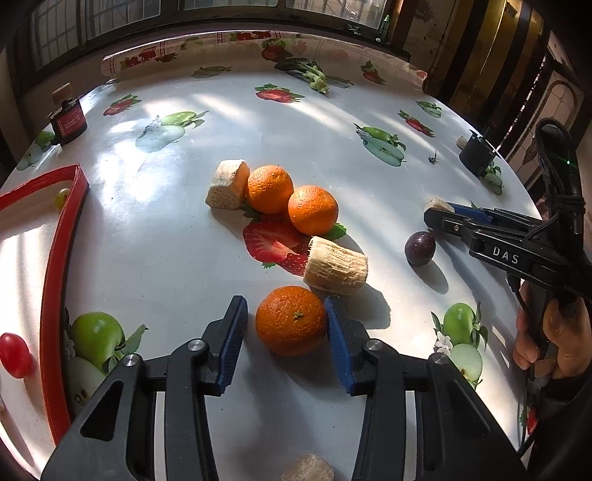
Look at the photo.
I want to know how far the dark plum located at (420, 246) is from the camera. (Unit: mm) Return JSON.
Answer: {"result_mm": 148}
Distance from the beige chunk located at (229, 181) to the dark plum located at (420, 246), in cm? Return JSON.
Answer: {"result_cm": 14.4}
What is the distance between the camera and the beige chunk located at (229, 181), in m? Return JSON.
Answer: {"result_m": 0.145}
